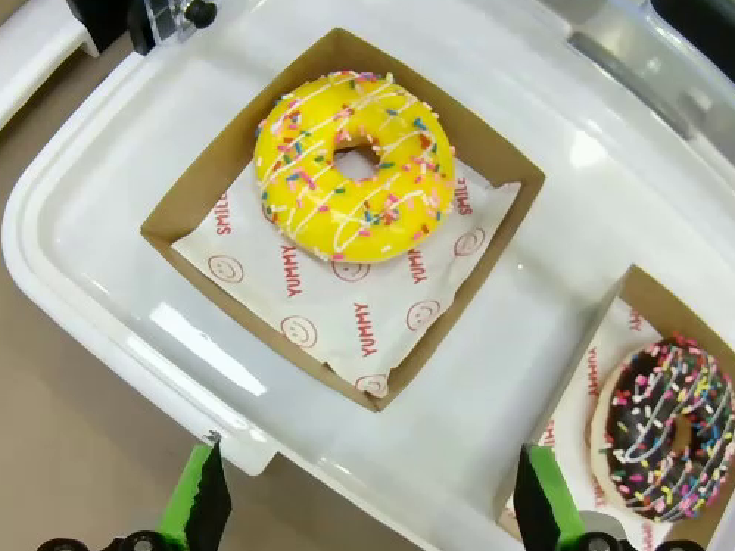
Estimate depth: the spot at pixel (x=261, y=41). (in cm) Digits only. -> 27.9
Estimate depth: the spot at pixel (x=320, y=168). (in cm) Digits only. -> 22.9
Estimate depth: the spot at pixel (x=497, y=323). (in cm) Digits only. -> 26.1
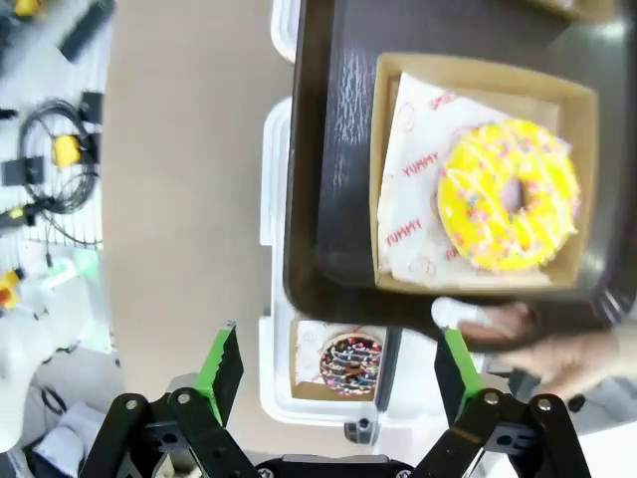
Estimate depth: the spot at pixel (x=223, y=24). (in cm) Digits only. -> 39.2
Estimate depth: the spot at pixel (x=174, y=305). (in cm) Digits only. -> 49.3
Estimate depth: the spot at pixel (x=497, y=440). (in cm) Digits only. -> 8.5
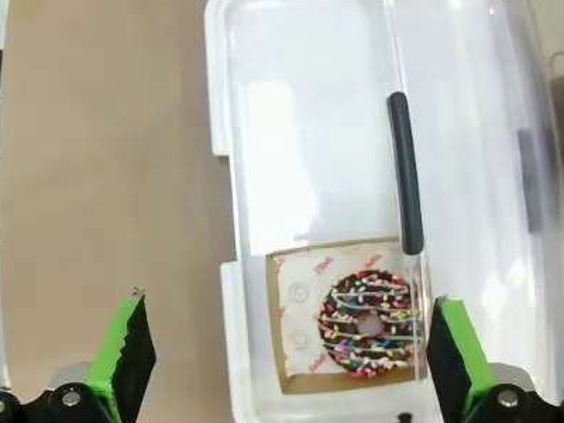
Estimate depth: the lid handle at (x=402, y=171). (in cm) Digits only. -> 28.4
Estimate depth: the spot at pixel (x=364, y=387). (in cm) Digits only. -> 43.5
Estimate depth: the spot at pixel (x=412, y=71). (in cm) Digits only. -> 47.9
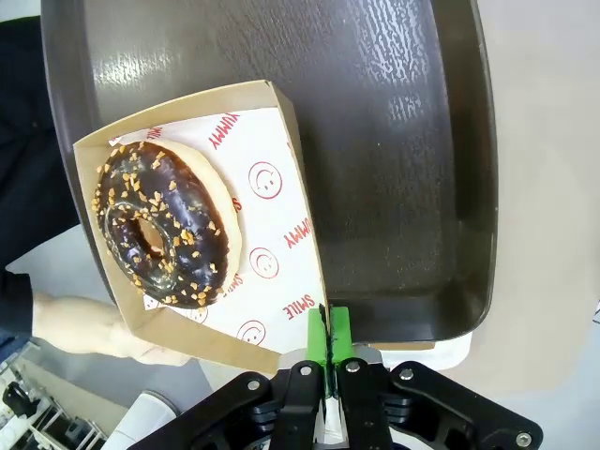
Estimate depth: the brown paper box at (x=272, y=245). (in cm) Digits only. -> 15.0
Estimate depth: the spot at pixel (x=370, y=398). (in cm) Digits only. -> 8.6
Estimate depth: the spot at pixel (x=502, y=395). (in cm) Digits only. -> 51.7
